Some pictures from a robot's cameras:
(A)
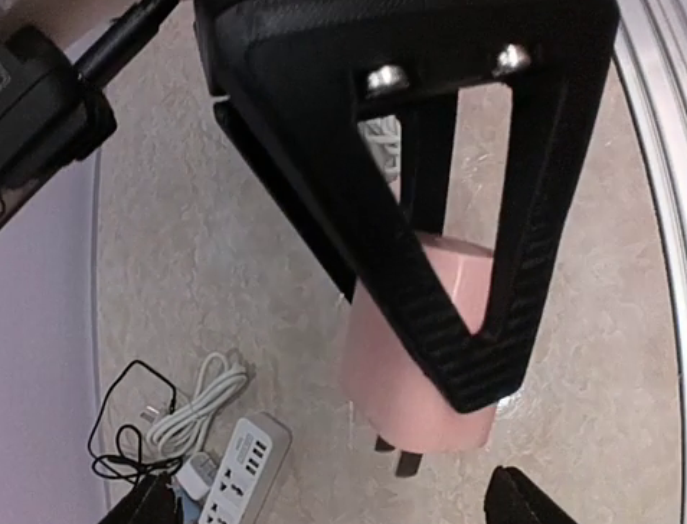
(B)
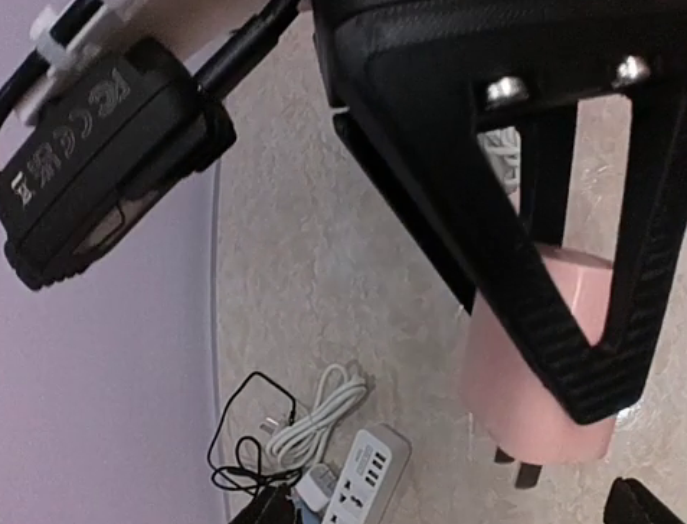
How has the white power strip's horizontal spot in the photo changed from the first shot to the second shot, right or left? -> Right.
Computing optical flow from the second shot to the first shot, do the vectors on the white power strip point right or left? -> Left.
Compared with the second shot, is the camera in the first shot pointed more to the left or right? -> Right.
